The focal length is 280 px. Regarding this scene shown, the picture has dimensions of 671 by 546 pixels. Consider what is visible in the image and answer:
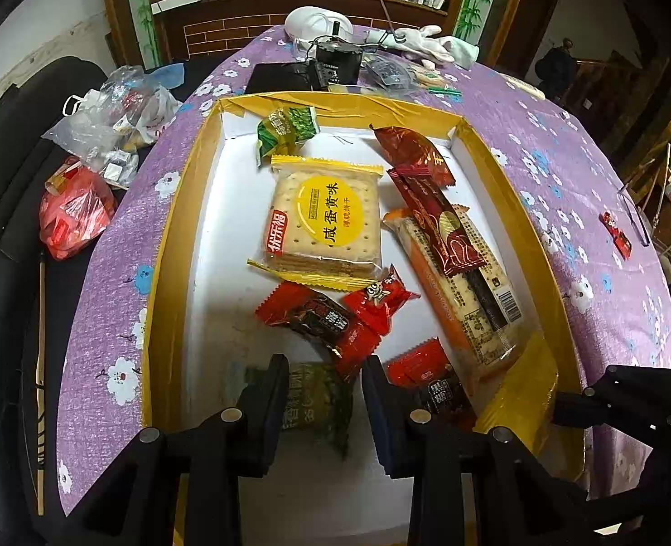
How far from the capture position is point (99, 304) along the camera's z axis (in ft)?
0.448

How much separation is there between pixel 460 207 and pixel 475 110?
0.260 metres

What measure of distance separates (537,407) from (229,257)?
20.0cm

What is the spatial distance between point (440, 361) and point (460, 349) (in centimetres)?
1.6

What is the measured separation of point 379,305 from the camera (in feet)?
0.491

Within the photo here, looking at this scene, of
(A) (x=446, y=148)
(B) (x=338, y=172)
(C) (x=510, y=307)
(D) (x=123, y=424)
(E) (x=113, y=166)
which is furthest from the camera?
(E) (x=113, y=166)

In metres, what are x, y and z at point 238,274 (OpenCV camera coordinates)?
(-0.059, 0.000, 0.160)

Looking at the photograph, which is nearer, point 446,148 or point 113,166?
point 446,148

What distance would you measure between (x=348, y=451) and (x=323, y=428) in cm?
1.9

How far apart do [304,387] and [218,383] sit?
47mm

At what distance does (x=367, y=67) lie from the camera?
28.6 cm

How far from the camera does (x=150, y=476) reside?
43 mm

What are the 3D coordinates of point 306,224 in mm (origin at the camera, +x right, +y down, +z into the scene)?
(-17, -28, 159)

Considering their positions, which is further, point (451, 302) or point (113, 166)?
point (113, 166)

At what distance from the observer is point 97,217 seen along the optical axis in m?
0.483

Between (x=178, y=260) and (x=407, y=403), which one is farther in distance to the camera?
(x=178, y=260)

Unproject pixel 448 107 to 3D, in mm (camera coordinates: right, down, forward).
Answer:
(153, -224, 305)

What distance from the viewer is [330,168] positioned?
186mm

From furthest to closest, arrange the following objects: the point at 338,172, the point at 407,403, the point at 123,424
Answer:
the point at 338,172
the point at 123,424
the point at 407,403

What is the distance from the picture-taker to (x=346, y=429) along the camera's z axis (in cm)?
12.8

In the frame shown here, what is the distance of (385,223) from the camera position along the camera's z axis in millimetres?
182

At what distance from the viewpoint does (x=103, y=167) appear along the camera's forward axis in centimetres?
53.6

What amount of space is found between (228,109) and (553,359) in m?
0.304
